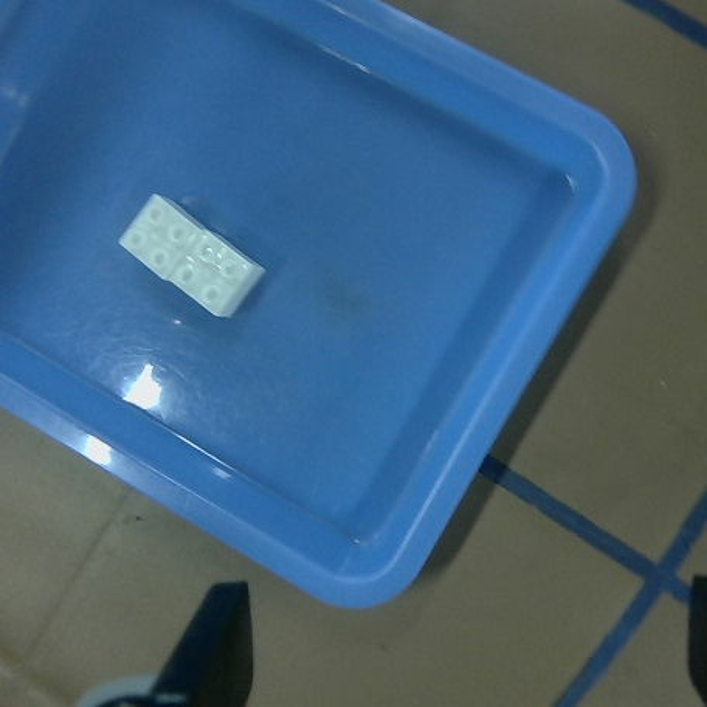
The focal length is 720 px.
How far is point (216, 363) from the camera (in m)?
0.381
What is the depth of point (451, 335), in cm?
36.5
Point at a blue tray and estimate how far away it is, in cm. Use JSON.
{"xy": [428, 202], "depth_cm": 36.8}
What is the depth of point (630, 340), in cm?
35.6
